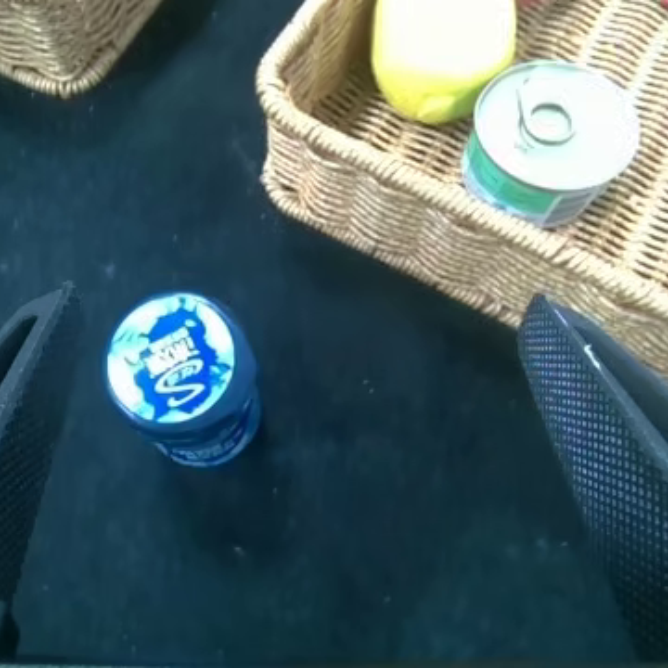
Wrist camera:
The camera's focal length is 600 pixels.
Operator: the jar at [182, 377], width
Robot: 4.4 centimeters
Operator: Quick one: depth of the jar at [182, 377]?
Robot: 18.8 centimeters
